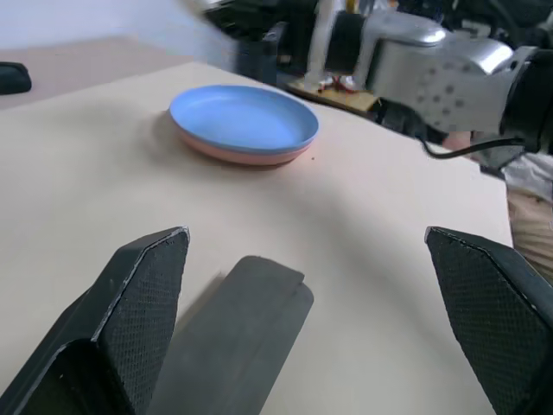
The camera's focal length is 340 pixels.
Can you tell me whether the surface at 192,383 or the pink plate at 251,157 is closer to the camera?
the surface at 192,383
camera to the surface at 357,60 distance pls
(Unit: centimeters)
around 26.1cm
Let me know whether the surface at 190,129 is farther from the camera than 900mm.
nope
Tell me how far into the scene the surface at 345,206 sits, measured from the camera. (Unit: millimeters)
around 380mm
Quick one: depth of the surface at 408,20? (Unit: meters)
around 0.248m
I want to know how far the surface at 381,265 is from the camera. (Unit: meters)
around 0.312m
